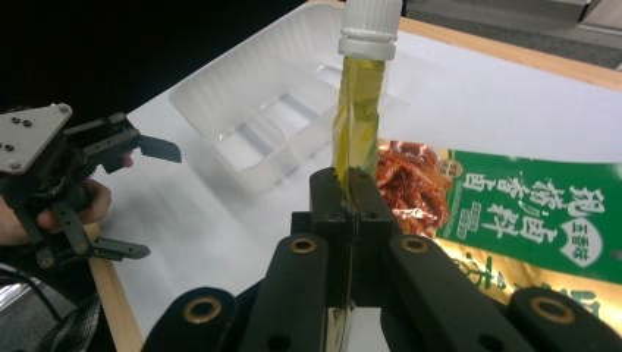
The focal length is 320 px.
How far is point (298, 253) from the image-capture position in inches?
2.68

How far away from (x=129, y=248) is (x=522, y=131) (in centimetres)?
38.6

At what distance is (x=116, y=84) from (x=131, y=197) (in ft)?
2.976

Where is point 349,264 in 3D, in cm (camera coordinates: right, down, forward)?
(1.0, 2.3, 8.1)

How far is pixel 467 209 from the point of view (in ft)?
0.901

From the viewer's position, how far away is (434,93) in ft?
1.280

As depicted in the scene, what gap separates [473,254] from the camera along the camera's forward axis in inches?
9.93

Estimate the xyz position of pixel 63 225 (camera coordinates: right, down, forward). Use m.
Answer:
(-0.198, 0.040, 0.254)

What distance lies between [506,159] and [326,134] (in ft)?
0.596

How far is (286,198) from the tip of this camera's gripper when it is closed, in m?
0.236

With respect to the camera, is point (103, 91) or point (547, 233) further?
point (103, 91)

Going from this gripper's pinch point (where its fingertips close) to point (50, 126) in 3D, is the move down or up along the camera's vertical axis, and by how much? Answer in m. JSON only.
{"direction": "up", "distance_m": 0.045}

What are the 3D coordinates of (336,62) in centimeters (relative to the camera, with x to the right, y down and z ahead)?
(3.9, -16.7, 46.8)

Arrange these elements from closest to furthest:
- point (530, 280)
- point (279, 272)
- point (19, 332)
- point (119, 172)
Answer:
point (279, 272) < point (530, 280) < point (119, 172) < point (19, 332)

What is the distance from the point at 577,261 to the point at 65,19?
1.273 meters

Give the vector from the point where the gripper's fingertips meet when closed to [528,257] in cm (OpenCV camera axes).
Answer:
(15.8, 5.6, 13.0)

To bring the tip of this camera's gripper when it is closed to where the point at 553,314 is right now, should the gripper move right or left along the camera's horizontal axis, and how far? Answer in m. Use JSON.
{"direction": "right", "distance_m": 0.032}

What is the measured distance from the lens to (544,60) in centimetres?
40.7

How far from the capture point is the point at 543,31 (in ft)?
4.599

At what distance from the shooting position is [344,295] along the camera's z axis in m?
0.082

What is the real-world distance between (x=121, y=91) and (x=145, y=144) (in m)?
1.011

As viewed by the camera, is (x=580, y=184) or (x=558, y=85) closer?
(x=580, y=184)

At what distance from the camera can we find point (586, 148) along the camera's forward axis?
0.297 metres

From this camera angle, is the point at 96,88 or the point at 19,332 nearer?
the point at 96,88

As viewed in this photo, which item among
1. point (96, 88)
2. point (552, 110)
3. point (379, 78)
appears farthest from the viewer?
point (96, 88)

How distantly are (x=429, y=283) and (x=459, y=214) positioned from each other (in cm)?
24.0

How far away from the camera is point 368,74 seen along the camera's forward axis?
104mm
